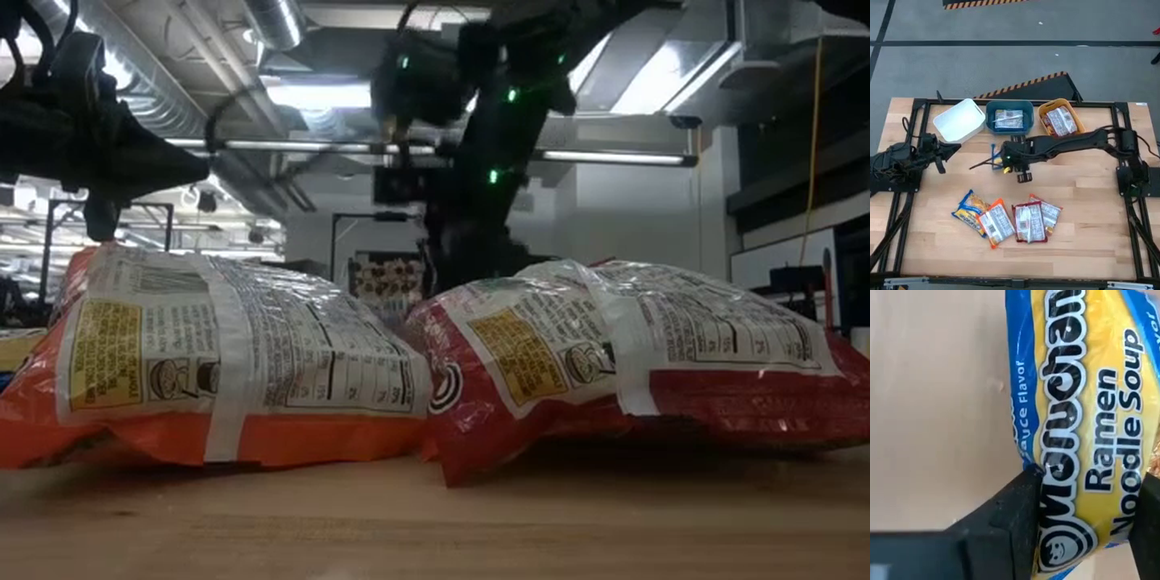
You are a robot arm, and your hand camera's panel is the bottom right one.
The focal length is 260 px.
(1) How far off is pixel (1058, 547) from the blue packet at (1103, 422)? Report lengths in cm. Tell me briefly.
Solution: The distance of the blue packet at (1103, 422) from pixel (1058, 547) is about 4.2 cm.
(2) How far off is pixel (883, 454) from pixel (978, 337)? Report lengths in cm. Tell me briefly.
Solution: The distance of pixel (978, 337) from pixel (883, 454) is about 7.4 cm.
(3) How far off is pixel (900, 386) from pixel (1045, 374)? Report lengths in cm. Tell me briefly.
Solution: The distance of pixel (1045, 374) from pixel (900, 386) is about 8.2 cm.
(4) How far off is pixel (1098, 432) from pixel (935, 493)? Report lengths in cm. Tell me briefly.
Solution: The distance of pixel (935, 493) from pixel (1098, 432) is about 9.7 cm.
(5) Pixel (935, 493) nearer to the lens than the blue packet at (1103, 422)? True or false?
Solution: False
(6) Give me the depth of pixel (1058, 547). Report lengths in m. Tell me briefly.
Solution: Seen from the camera, pixel (1058, 547) lies at a depth of 0.081 m.
